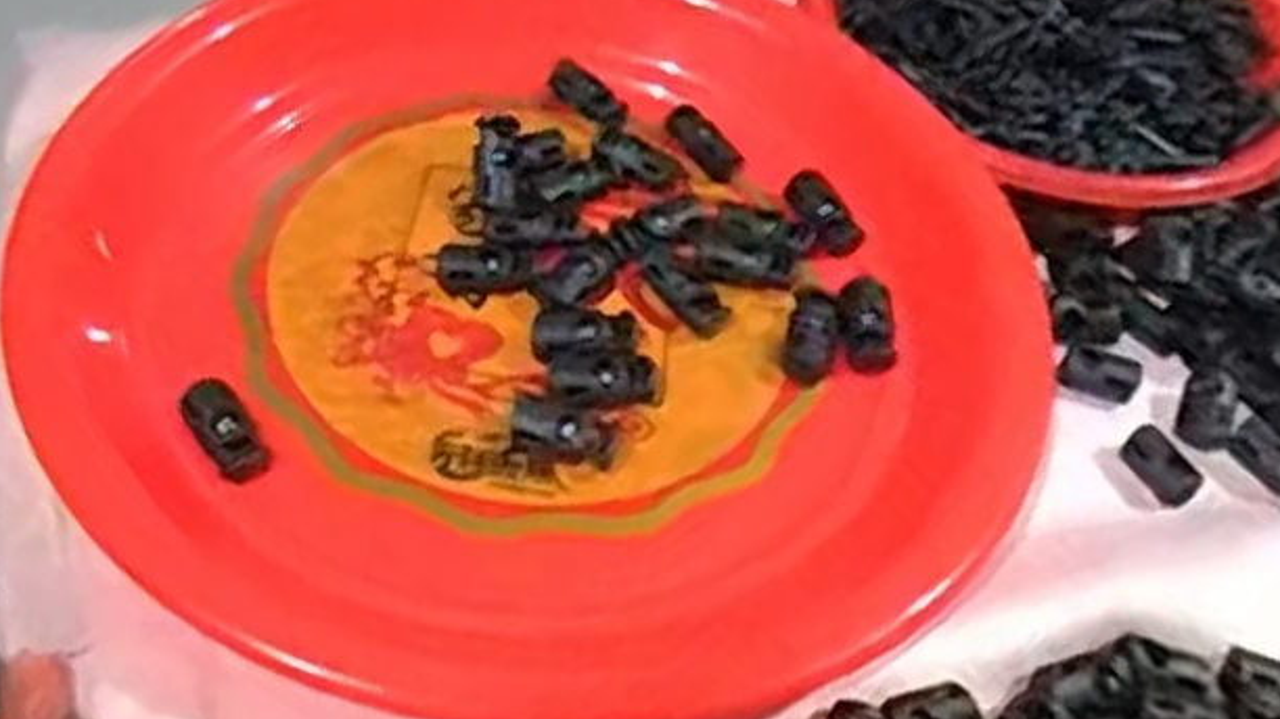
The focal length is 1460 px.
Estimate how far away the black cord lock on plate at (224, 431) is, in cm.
35.1
